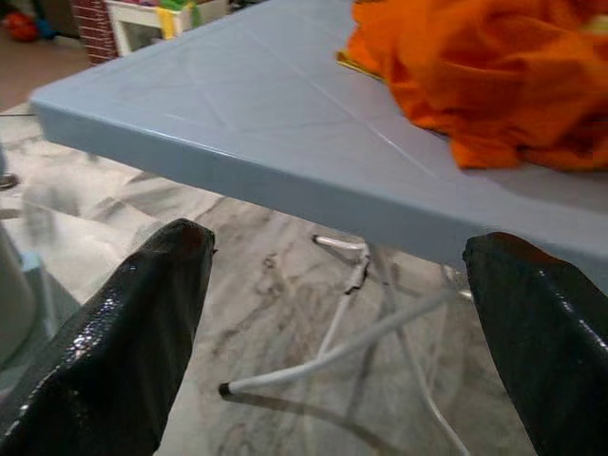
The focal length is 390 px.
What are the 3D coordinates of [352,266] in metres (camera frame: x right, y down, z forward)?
(0.144, 0.118, 1.154)

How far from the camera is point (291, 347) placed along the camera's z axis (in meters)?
0.958

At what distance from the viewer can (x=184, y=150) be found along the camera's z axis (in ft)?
1.016

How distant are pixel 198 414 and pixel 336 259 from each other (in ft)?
1.848

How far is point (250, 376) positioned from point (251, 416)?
8.9cm

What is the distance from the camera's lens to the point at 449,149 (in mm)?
292

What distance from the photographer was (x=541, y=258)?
0.253 feet

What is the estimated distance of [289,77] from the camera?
1.307 ft

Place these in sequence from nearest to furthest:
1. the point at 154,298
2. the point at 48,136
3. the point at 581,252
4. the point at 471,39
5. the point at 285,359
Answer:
the point at 154,298, the point at 581,252, the point at 471,39, the point at 48,136, the point at 285,359

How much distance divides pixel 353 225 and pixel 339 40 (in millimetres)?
331

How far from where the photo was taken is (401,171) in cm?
27.2

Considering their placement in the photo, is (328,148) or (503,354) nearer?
(503,354)

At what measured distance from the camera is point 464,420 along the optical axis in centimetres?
84.1

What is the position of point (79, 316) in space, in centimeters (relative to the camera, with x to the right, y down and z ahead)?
(-3.6, 1.4, 6.1)

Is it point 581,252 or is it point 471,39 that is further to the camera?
point 471,39

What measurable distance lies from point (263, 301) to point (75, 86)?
77.4cm

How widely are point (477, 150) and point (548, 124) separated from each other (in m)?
0.046

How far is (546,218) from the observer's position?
233 mm

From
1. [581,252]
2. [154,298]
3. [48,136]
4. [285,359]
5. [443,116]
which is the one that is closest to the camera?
[154,298]

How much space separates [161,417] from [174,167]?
11.11 inches

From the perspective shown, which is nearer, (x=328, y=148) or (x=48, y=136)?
(x=328, y=148)

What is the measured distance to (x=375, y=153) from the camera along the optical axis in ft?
0.953

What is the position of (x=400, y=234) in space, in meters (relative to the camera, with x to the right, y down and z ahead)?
(0.064, 0.005, 0.256)
